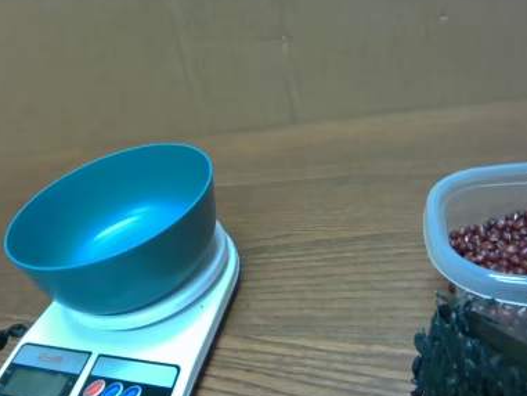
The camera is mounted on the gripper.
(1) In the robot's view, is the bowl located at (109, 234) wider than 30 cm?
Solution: No.
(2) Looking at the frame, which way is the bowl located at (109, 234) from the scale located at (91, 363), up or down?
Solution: Up.
